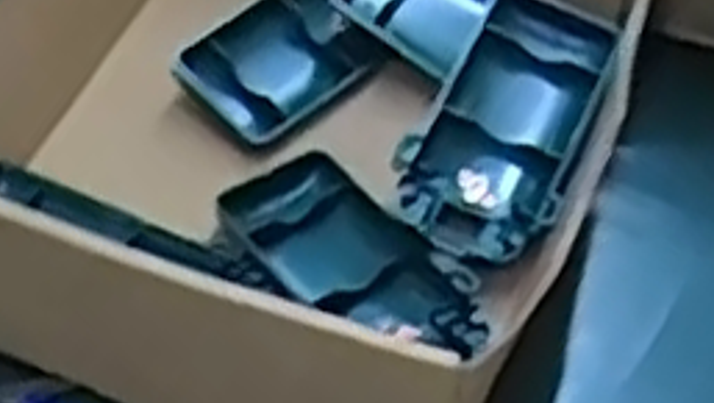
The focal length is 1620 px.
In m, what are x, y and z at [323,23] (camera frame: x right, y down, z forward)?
(-0.012, -0.062, 0.568)

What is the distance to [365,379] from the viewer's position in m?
0.420

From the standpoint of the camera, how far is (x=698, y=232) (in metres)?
0.532

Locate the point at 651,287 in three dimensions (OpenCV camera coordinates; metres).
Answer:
(0.092, 0.027, 0.513)

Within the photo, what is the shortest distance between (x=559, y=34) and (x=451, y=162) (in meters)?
0.057

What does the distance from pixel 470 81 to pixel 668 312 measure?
3.75 inches

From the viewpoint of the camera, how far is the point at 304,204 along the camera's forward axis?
1.697ft

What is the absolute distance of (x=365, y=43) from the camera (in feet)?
1.843

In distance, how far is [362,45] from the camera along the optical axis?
56.3 centimetres

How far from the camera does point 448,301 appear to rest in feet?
1.606

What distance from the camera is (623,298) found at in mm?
507

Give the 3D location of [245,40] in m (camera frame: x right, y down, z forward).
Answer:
(-0.040, -0.058, 0.580)

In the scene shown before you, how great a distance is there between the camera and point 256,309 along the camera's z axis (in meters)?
0.413

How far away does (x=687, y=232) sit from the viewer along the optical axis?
20.87 inches

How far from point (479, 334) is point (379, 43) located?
126mm

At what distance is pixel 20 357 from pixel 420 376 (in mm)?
129

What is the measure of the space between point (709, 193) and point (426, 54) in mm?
104
